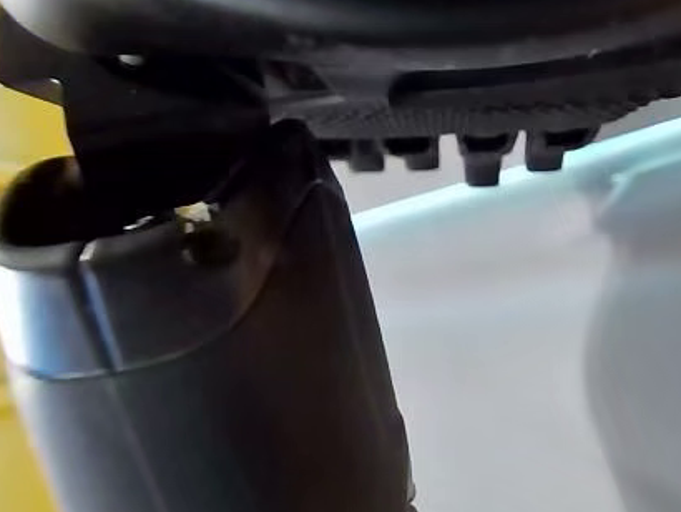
the spot at (567, 140) distance from viewpoint: 9cm.
the spot at (357, 359) / the spot at (102, 29) distance: 6cm.
viewer distance to the spot at (416, 102): 8cm.
the spot at (416, 102)–the spot at (512, 120) distance: 2cm.
the spot at (102, 29) camera depth: 6cm.
true distance the spot at (72, 40) to the spot at (374, 477): 8cm.
